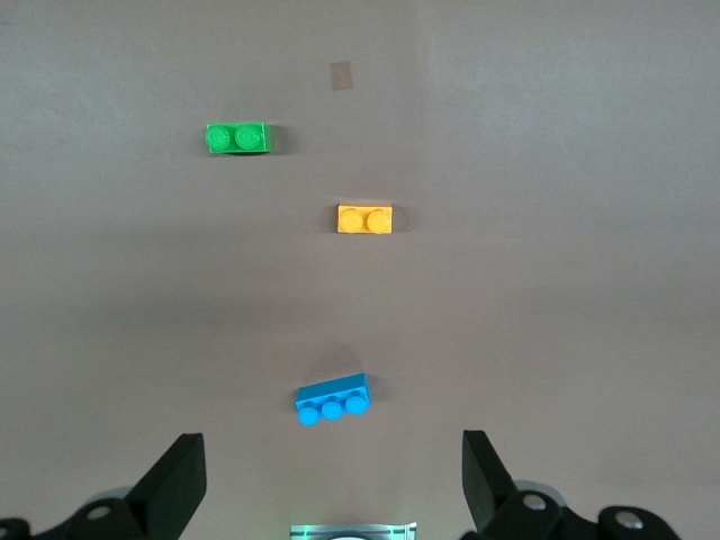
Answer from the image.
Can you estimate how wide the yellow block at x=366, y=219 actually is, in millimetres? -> Roughly 33 mm.
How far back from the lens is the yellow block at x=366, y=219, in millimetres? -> Depth: 506 mm.
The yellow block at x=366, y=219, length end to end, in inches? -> My estimate is 2.5 in.
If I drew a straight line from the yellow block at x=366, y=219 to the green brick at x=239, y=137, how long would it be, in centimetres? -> 16.5 cm
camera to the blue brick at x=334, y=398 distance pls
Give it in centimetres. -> Close to 56.8 cm.
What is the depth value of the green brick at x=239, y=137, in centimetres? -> The green brick at x=239, y=137 sits about 46.5 cm away.
